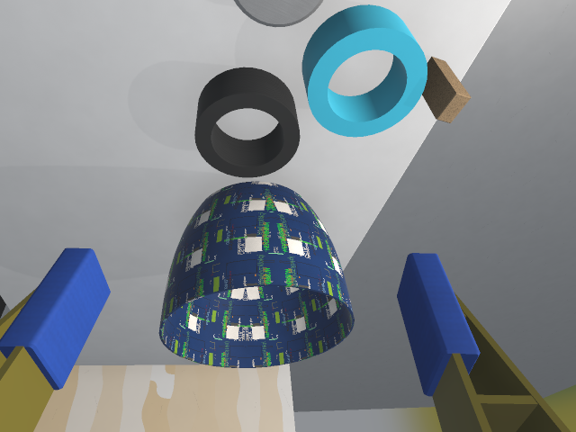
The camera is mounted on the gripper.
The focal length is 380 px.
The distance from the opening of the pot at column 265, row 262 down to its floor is 0.172 metres.
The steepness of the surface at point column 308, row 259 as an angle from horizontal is 88°.
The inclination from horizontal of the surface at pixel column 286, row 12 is 0°.
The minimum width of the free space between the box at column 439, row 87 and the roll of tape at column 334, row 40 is 0.015 metres.
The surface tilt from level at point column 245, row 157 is 90°.
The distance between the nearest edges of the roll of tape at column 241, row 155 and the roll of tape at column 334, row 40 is 0.017 metres.
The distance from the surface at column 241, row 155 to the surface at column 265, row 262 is 0.129 metres.
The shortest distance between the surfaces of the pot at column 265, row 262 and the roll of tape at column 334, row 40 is 0.111 metres.
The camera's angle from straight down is 50°.
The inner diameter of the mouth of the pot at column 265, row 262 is 0.226 metres.
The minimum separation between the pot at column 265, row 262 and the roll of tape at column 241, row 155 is 0.034 metres.
